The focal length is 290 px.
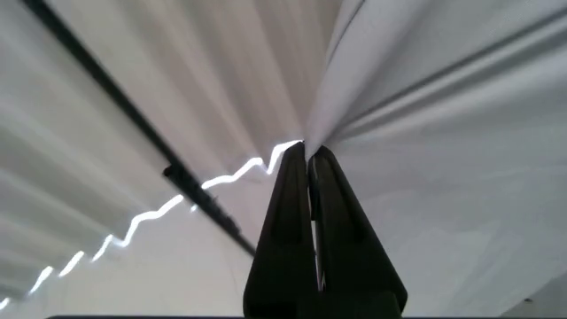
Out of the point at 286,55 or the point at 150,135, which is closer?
the point at 150,135

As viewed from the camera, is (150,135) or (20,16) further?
(20,16)

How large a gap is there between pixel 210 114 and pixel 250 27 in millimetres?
389

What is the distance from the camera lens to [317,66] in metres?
1.202

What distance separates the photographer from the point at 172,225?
4.534ft

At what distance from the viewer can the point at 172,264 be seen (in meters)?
1.269

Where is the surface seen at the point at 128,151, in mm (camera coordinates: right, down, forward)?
(-602, -45, 1140)

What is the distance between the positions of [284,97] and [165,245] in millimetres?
873

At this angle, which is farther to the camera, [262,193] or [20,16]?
[262,193]

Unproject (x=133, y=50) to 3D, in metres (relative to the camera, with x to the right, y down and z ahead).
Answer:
(-0.479, -0.368, 0.931)

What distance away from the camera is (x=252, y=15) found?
0.979 m

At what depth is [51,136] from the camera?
1.035 meters

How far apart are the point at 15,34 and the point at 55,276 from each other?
3.886ft

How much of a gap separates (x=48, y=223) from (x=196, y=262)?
688 mm

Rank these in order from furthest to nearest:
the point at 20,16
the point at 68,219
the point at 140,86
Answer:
the point at 68,219
the point at 140,86
the point at 20,16

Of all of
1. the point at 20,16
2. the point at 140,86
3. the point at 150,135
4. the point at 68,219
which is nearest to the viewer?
the point at 150,135

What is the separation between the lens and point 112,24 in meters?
0.858

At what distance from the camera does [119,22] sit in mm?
860

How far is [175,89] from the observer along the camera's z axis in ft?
3.536

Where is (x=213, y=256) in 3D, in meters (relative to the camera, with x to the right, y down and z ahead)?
(-0.283, 0.400, 1.231)

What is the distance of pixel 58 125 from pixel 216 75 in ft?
1.920

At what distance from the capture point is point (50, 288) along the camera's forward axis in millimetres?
1398

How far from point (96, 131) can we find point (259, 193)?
716mm
